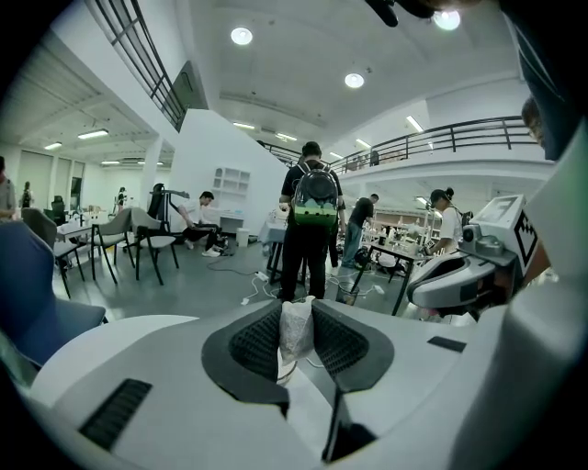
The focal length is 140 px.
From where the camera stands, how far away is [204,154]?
11.445 feet

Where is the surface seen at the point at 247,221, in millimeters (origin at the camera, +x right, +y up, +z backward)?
(-1495, 351, -4272)

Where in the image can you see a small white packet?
[296,329]

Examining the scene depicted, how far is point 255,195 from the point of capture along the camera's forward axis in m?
4.278

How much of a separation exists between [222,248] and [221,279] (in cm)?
137.8

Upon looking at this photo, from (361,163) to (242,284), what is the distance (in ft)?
22.318

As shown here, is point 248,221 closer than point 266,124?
Yes

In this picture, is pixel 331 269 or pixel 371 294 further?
pixel 331 269

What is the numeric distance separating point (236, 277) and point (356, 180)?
5.437 meters

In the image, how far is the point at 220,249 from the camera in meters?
2.842

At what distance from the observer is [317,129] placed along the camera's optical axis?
7252 mm

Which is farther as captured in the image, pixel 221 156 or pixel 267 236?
pixel 221 156

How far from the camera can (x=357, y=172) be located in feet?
16.271

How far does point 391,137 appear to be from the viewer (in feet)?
18.796

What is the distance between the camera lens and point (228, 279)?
72.74 inches

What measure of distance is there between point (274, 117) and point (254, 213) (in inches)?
257.30

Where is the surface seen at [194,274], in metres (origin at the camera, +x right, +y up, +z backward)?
(-1.453, -0.615, -1.711)

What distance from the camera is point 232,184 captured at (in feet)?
12.866
